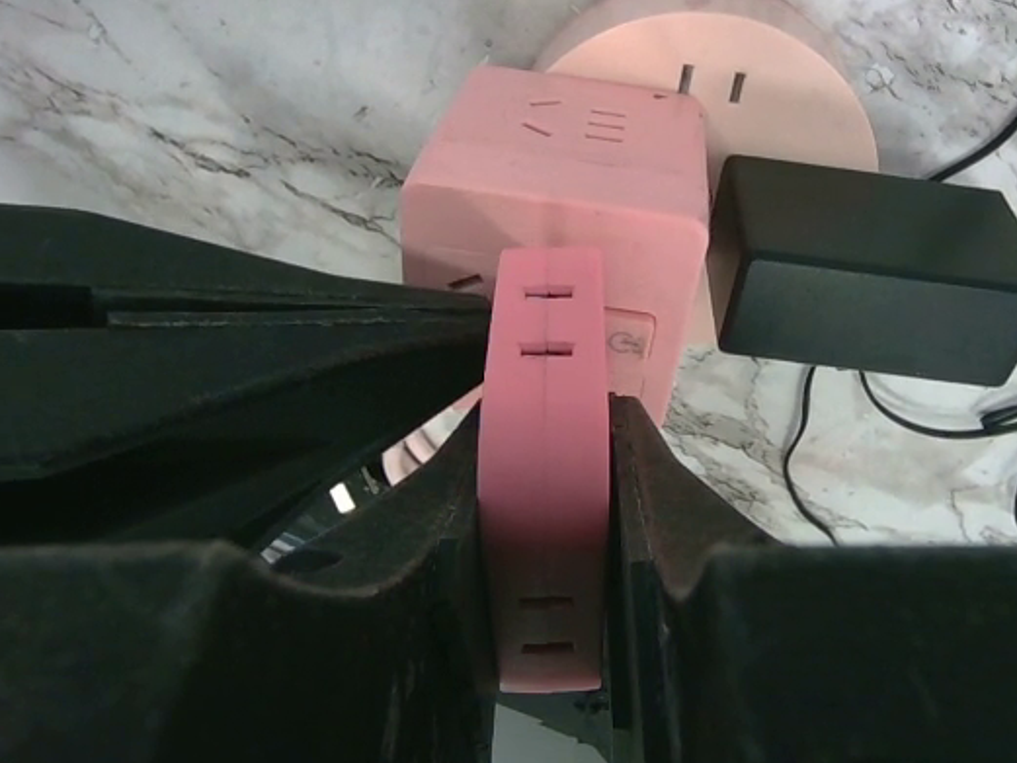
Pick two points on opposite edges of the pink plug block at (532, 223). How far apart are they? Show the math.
Real span ~ 5.8 cm
Opposite edges: (402, 191), (701, 266)
Span in the image = sqrt((701 - 402)**2 + (266 - 191)**2) = 308 px
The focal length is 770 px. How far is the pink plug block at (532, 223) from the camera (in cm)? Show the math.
Depth = focal length * real span / span in the image = 770 * 5.8 / 308 = 14.5 cm
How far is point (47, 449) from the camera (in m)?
0.09
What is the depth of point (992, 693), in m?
0.03
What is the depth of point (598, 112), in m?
0.17
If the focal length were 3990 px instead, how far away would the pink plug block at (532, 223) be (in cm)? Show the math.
Depth = focal length * real span / span in the image = 3990 * 5.8 / 308 = 75.1 cm
